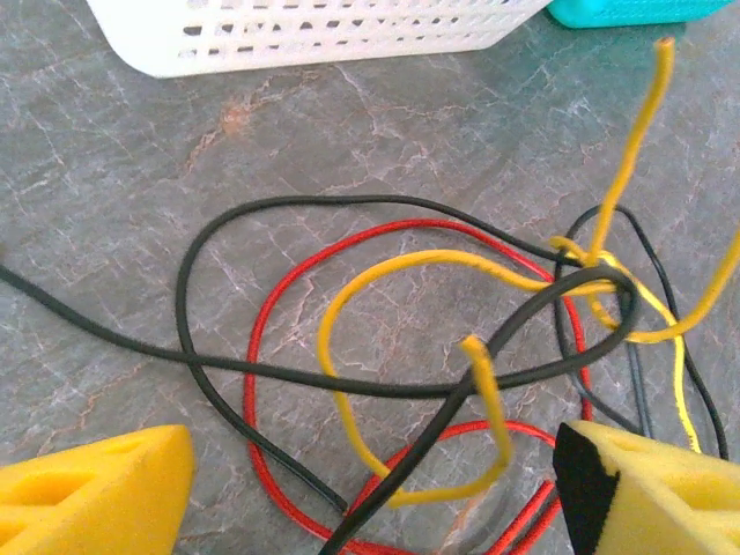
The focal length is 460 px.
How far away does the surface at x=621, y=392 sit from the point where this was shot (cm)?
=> About 20.0 cm
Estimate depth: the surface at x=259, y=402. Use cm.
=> About 14.3 cm
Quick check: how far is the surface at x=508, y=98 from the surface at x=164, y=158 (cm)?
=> About 18.4 cm
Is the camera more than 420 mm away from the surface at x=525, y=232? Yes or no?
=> No
